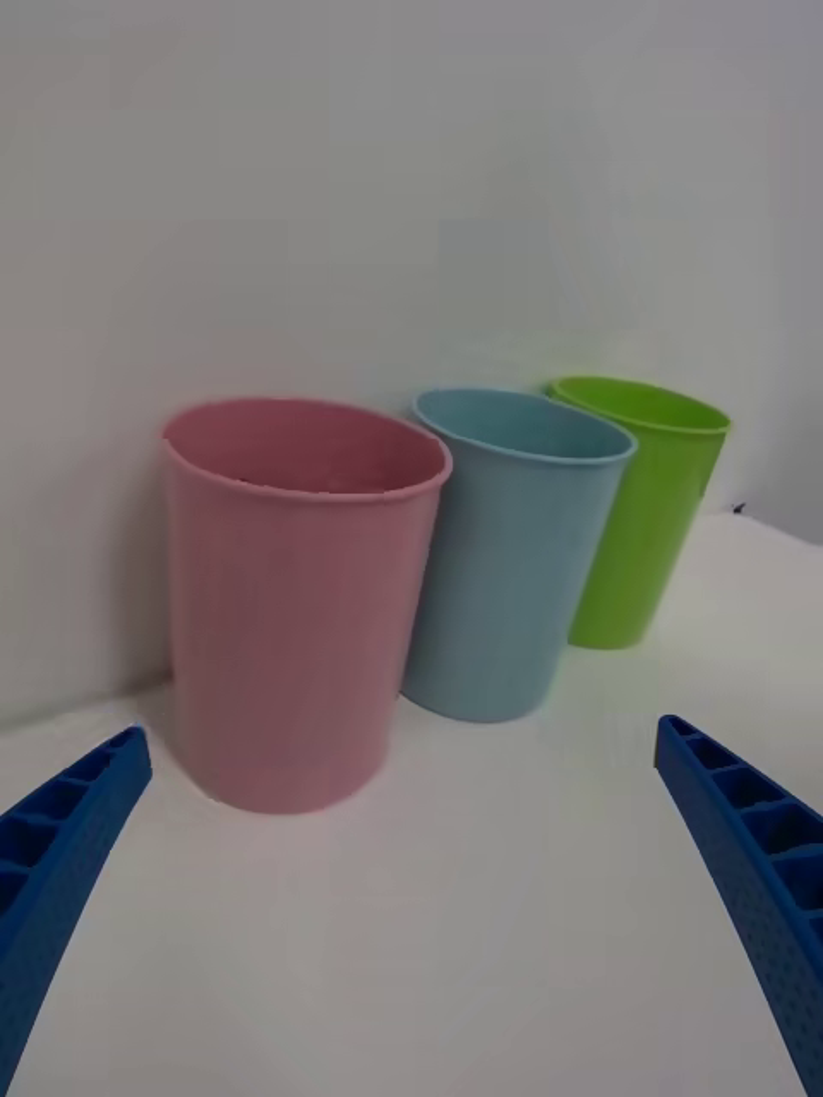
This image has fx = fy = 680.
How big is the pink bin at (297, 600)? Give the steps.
True span ~ 26.7 cm
Edge pixels: (304, 400), (321, 807)
Span in the image = sqrt((321 - 304)**2 + (807 - 400)**2) = 407 px
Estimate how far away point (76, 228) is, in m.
0.35
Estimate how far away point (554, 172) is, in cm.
52.1
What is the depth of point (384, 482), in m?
0.46
